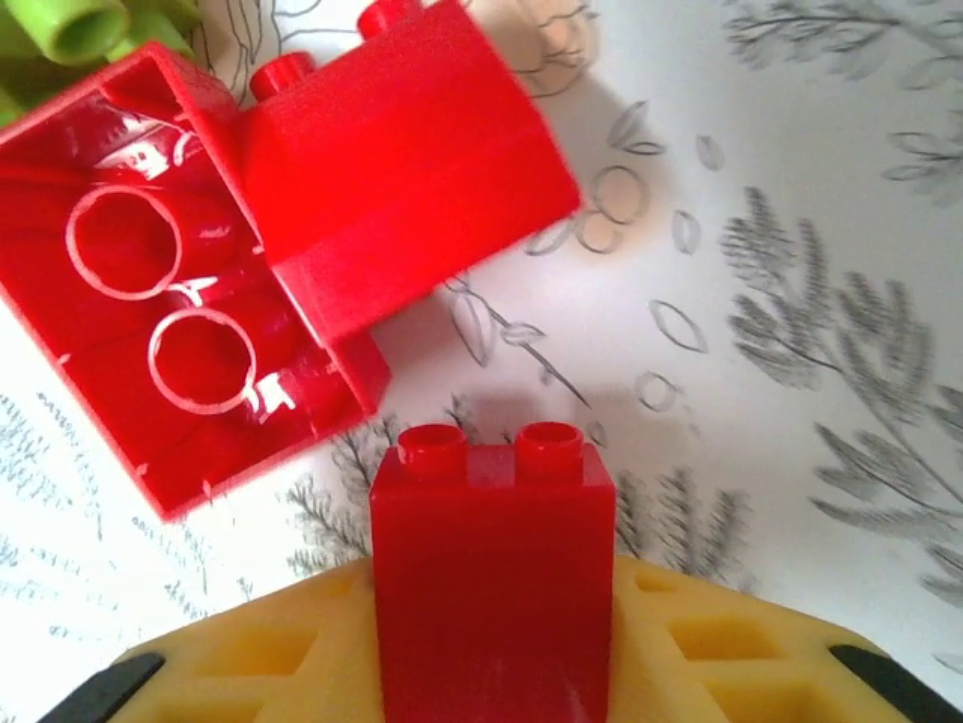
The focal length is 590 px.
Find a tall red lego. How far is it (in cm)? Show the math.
Position in the image: (494, 556)
Edge pixels: (373, 572), (613, 572)
Apparent size = 613 - 373 = 240 px
Real size ≈ 3.1 cm
Distance = focal length · real size / apparent size = 590 · 3.1 / 240 = 7.6 cm
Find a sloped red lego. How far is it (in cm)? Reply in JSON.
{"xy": [407, 166], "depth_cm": 6.1}
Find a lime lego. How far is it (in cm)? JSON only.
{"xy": [68, 23], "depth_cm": 6.2}
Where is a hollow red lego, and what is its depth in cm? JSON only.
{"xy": [181, 345], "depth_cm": 7.3}
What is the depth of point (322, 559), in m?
0.101
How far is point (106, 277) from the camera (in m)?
0.070
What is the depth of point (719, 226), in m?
0.092
